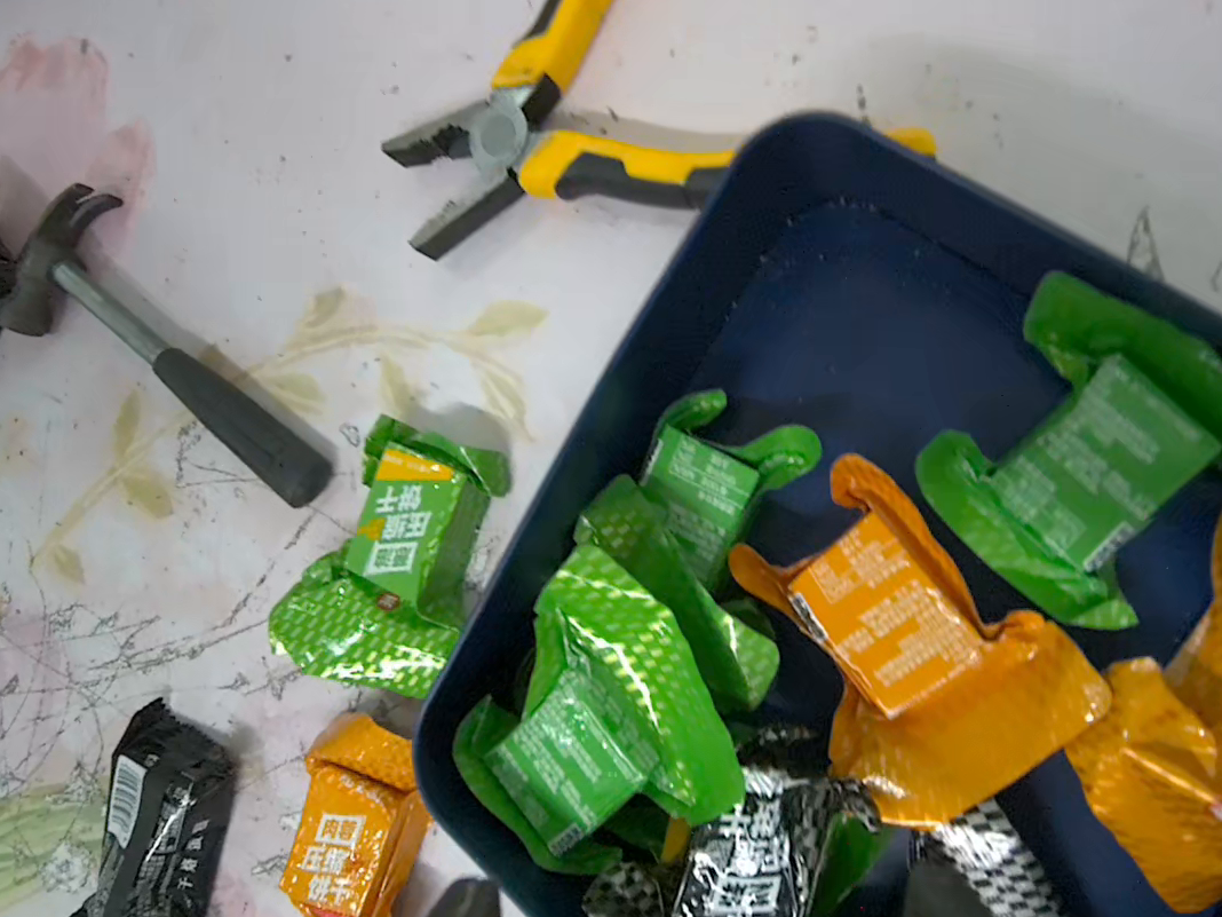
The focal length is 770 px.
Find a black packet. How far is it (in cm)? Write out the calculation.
Position in the image: (144, 914)
Endpoints: (105, 829), (216, 863)
Apparent size = sqrt((216 - 105)^2 + (863 - 829)^2) = 116 px
Actual size: about 3.9 cm
Depth = focal length * actual size / apparent size = 770 * 3.9 / 116 = 25.9 cm
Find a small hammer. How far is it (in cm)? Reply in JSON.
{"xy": [259, 437], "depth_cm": 27.1}
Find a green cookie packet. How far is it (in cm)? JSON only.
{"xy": [365, 623], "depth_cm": 24.3}
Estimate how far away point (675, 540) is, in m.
0.20
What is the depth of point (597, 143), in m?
0.23
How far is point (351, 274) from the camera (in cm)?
27.5
